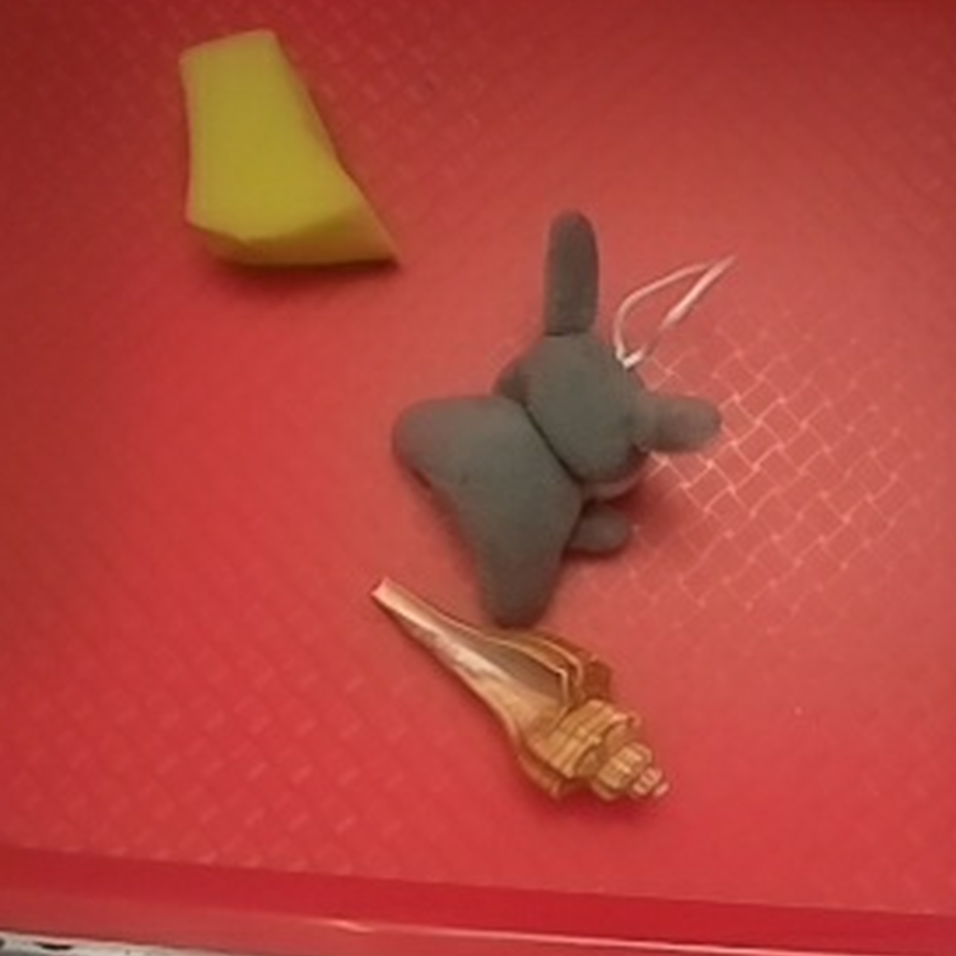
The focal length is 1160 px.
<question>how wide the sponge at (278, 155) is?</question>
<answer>39 millimetres</answer>
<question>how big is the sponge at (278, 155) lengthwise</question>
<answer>61 millimetres</answer>
